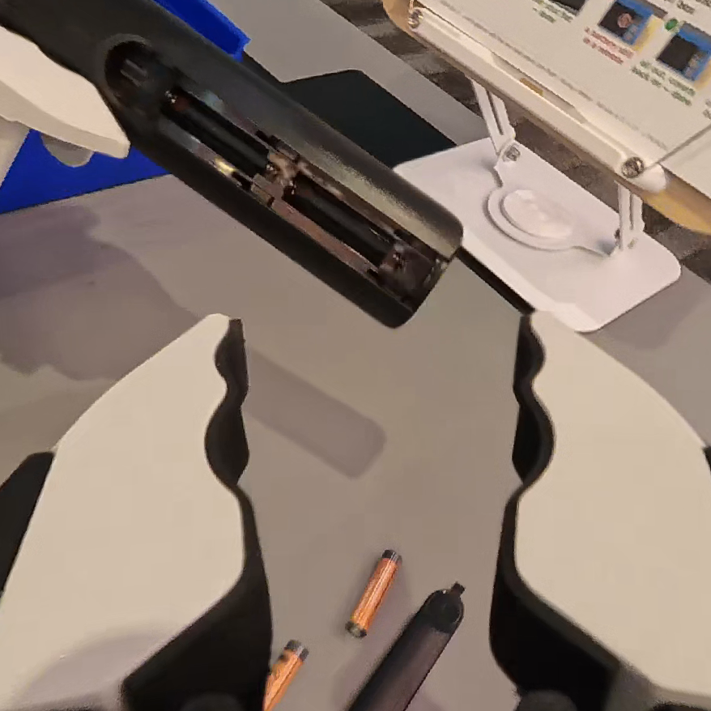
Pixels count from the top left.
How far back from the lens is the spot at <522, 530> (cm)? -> about 7.8 cm
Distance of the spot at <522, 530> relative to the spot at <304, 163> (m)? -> about 0.161 m
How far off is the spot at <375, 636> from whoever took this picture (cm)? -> about 30.5 cm
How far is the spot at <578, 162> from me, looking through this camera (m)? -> about 1.919 m
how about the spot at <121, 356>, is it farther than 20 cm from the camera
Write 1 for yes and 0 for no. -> 1
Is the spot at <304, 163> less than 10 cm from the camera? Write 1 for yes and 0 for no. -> 0
